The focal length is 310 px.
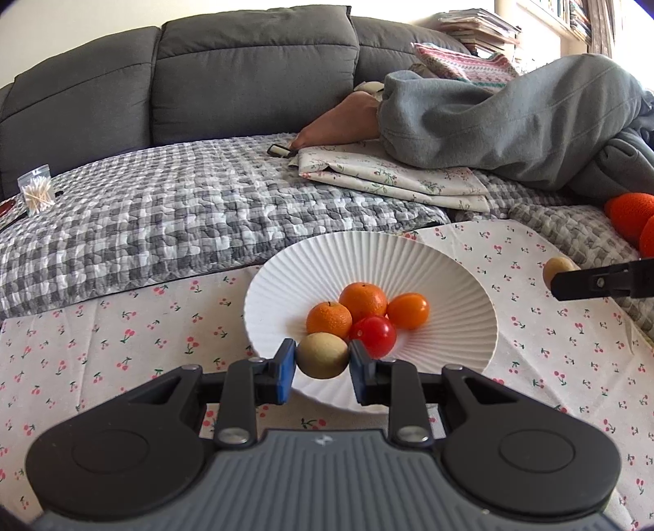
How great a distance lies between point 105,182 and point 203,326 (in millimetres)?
405

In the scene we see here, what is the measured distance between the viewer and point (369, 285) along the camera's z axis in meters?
0.263

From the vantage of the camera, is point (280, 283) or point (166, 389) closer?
point (166, 389)

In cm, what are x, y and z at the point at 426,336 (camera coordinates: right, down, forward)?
(9.1, 5.5, 25.3)

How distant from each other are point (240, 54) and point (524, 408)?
0.895 meters

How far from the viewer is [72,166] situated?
0.575 metres

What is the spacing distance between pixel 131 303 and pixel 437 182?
45.6cm

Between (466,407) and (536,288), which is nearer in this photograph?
(466,407)

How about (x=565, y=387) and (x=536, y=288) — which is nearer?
(x=565, y=387)

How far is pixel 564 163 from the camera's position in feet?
1.399

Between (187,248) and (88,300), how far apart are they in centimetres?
14.5

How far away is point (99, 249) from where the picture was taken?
293 mm

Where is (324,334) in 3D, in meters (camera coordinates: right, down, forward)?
(0.001, 0.028, 0.140)

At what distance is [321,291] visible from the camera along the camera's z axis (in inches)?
11.38

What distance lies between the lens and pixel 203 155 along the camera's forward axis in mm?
571

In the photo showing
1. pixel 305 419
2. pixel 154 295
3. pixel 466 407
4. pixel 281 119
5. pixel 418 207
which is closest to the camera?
pixel 466 407

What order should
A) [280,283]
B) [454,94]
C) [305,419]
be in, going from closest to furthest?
[305,419] → [280,283] → [454,94]

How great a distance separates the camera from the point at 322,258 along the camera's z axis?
0.309 meters

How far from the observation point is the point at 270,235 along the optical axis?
13.66 inches

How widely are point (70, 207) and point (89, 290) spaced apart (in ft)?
0.592

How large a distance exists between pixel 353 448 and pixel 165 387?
0.062 meters

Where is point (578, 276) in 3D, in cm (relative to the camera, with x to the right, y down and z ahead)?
(14.8, 0.1, 13.0)

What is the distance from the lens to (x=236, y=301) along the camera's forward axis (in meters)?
0.297
